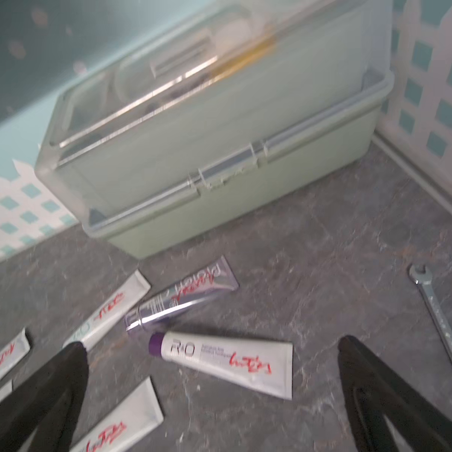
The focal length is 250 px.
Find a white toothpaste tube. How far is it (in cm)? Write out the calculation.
Position in the image: (252, 363)
Edges: (154, 355), (292, 371)
Apparent span = √((292 − 154)² + (371 − 355)²) = 139 px
Real span ≈ 16.6 cm
Distance = focal length × real span / apparent span = 250 × 16.6 / 139 = 29.9 cm
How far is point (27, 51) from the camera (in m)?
0.385
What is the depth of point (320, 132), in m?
0.317
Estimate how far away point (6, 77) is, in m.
0.401
